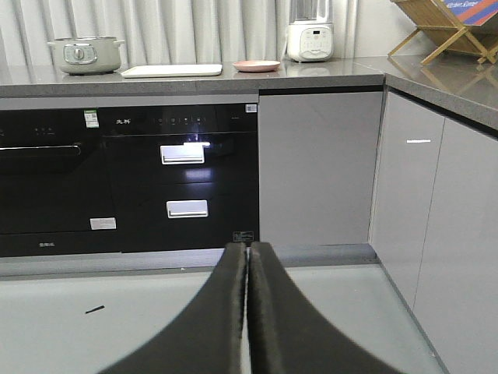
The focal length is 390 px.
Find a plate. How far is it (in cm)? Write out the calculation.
Location: (260, 64)
Opposite edges: (233, 66), (278, 66)
Span in the image = 278 - 233 = 45 px
True span ≈ 18.0 cm
Distance = focal length · true span / span in the image = 390 · 18.0 / 45 = 156.0 cm
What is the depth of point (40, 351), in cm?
129.7
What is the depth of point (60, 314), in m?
1.462
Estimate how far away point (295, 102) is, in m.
1.417
